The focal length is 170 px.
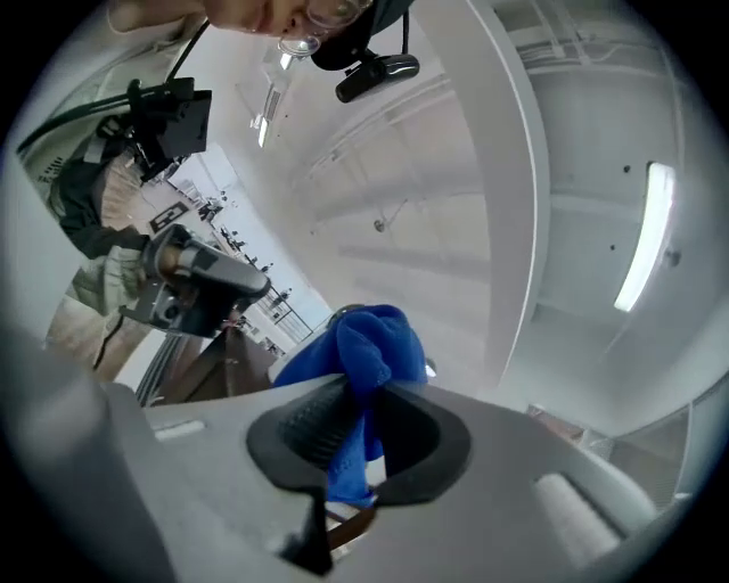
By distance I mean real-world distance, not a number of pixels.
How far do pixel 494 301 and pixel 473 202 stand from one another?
1.66m

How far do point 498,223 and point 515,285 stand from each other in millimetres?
364

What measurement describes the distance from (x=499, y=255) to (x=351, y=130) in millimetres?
2646

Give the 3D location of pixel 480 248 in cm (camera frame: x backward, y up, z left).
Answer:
(-226.5, 59.6, -171.1)

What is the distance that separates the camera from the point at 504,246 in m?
0.69

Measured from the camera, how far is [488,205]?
0.63 metres

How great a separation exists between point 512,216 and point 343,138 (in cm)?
276.7

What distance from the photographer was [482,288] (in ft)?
8.63

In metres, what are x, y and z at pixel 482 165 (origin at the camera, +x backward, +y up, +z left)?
(-0.531, 0.501, -0.475)

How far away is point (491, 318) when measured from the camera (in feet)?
3.42

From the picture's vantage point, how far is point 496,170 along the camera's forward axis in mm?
504

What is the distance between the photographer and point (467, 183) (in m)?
1.77

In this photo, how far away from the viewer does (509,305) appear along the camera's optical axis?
86.2 cm

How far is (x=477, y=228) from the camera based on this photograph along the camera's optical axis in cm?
209.5

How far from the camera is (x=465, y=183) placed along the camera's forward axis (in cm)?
179.0

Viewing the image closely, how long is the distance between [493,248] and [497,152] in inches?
17.81

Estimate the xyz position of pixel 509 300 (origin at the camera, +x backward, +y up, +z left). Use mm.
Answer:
(-838, -67, -847)
